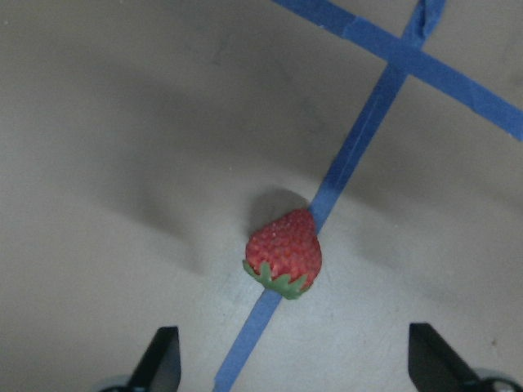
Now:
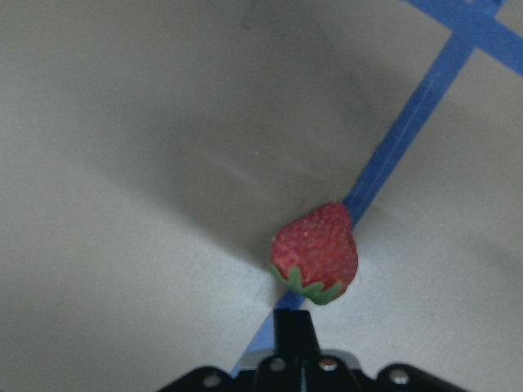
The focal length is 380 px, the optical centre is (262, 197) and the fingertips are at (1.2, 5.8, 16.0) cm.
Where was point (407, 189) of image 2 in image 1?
[362, 195]
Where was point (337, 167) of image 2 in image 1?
[300, 178]
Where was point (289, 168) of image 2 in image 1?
[259, 181]
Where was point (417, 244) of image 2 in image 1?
[376, 244]
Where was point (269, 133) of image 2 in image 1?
[240, 151]
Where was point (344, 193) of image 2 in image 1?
[308, 200]
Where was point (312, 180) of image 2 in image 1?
[280, 190]
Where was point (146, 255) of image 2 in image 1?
[135, 264]
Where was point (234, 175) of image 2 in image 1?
[211, 189]
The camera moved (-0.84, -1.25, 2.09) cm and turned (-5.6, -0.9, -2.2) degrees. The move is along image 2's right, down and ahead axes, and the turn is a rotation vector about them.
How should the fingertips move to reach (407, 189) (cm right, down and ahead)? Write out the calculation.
Same point in image 1: (362, 195)
Lens distortion: small
With the camera's turn undone = (362, 195) rotated by (5.6, 0.9, 2.2) degrees = (370, 162)
Disparity in x = 370 − 407 = -37 px
Pixels from centre = 370 − 262 = 108 px
Depth = (focal length × move right − pixels from centre × move ahead) / disparity = (380 × (-0.84) − 108 × 2.09) / (-37) = (-319.2 − 225.72) / (-37) = -544.92 / (-37) = 14.7 cm
Right of the camera = (x − centre x) × depth / focal length = (407 − 262) × 14.7 / 380 = 5.6 cm
Down from the camera = (y − centre y) × depth / focal length = (189 − 197) × 14.7 / 380 = -0.3 cm
Offset = (right, down, depth) − fingertips = (5.6, -0.3, 14.7) − (1.2, 5.8, 16.0) = (4.4, -6.1, -1.3) cm
Between the fingers? no
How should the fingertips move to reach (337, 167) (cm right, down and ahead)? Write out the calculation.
Same point in image 1: (300, 178)
Lens distortion: small
With the camera's turn undone = (300, 178) rotated by (5.6, 0.9, 2.2) degrees = (308, 142)
Disparity in x = 308 − 337 = -29 px
Pixels from centre = 308 − 262 = 46 px
Depth = (focal length × move right − pixels from centre × move ahead) / disparity = (380 × (-0.84) − 46 × 2.09) / (-29) = (-319.2 − 96.14) / (-29) = -415.34 / (-29) = 14.3 cm
Right of the camera = (x − centre x) × depth / focal length = (337 − 262) × 14.3 / 380 = 2.8 cm
Down from the camera = (y − centre y) × depth / focal length = (167 − 197) × 14.3 / 380 = -1.1 cm
Offset = (right, down, depth) − fingertips = (2.8, -1.1, 14.3) − (1.2, 5.8, 16.0) = (1.6, -6.9, -1.7) cm
Between the fingers? no
